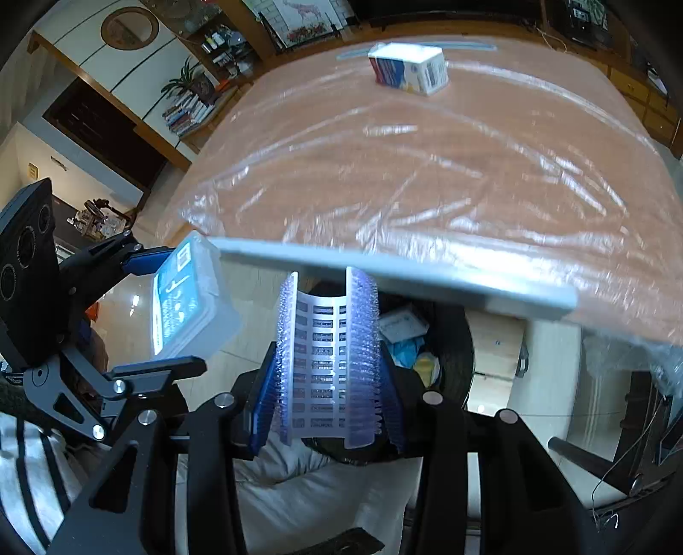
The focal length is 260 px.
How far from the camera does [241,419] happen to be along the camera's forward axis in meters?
0.07

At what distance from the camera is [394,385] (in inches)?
3.30

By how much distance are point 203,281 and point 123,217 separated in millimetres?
3662

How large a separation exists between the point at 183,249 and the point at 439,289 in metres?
0.16

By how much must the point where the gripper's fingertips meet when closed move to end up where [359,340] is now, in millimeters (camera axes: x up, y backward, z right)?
(18, 33, 10)

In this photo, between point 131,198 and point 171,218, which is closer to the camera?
point 171,218

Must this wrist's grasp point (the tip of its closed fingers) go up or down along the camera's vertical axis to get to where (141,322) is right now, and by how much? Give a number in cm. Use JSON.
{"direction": "down", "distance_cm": 22.7}

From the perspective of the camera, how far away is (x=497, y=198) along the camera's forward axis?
6.10 inches

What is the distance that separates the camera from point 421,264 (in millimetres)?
146

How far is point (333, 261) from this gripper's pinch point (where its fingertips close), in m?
0.07

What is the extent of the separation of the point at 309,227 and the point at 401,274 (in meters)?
0.10

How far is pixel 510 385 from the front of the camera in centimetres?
38.2

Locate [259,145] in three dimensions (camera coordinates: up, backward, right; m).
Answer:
(0.188, -0.301, -0.091)

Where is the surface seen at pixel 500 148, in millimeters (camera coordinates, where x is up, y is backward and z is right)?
(119, -164, 145)

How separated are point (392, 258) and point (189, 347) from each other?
12.4 centimetres

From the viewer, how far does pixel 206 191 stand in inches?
12.40

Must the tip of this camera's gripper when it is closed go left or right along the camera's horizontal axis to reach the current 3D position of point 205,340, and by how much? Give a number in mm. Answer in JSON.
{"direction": "left", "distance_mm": 63}

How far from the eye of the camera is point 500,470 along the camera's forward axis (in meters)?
0.04

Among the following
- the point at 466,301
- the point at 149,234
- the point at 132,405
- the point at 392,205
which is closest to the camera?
the point at 132,405

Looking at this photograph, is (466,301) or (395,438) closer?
(395,438)

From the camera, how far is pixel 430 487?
4.3 centimetres

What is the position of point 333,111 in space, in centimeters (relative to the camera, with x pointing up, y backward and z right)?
(21.6, -26.8, 0.5)

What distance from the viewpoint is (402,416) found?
72 mm

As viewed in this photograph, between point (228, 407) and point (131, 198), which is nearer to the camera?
point (228, 407)

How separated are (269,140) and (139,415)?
333 mm

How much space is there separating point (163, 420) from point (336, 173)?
0.23 metres

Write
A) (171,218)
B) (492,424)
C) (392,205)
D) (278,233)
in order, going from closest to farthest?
(492,424)
(392,205)
(278,233)
(171,218)
